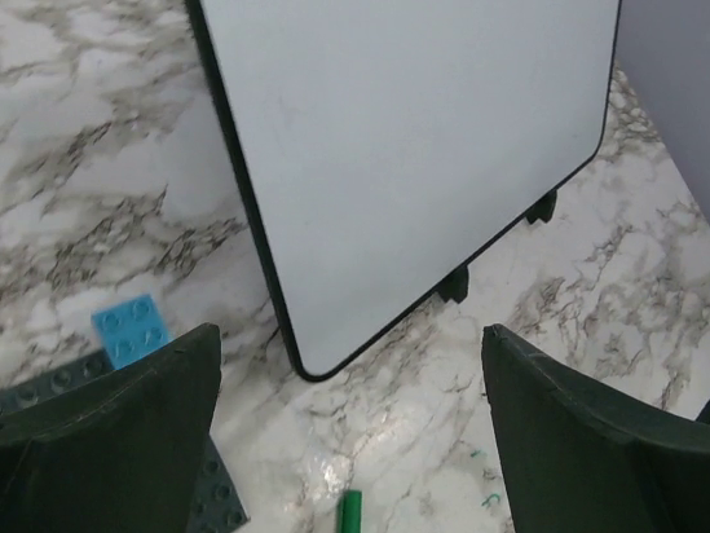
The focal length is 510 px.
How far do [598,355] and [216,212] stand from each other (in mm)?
373

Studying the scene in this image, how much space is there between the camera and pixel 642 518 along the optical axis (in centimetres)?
5.9

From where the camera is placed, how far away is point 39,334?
0.927ft

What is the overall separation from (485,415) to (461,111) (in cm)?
23.4

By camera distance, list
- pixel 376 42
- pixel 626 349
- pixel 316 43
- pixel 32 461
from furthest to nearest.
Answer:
pixel 626 349, pixel 376 42, pixel 316 43, pixel 32 461

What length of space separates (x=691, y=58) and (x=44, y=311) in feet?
2.404

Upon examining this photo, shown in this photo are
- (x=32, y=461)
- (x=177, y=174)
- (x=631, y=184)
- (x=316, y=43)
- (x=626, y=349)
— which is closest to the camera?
(x=32, y=461)

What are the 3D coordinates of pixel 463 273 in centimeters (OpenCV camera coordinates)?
(8.2, 0.5, 37.8)

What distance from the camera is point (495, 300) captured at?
1.432 feet

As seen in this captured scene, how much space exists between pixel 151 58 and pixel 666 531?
39.0 cm

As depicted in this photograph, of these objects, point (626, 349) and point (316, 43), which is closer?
point (316, 43)

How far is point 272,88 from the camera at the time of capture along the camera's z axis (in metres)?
0.222

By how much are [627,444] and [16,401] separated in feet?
0.953

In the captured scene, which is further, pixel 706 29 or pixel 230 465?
pixel 706 29

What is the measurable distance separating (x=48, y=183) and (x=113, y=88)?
78 millimetres

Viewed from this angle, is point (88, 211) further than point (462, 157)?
No

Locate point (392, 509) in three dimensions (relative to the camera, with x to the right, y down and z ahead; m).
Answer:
(0.026, 0.167, 0.344)

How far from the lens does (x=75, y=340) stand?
289 millimetres

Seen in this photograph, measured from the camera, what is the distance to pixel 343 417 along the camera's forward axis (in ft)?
1.139

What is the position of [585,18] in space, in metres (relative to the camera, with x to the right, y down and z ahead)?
(0.188, -0.203, 0.406)

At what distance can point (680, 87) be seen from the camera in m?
0.633

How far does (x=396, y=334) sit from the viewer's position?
1.258ft

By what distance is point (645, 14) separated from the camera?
630 millimetres
